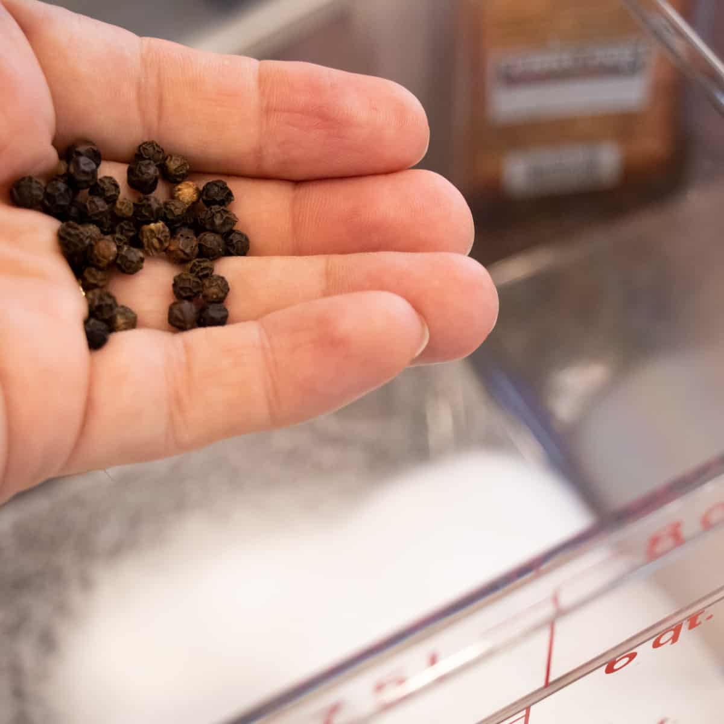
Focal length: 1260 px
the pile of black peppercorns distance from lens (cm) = 20
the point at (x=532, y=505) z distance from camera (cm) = 26
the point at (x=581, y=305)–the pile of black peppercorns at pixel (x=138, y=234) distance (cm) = 12
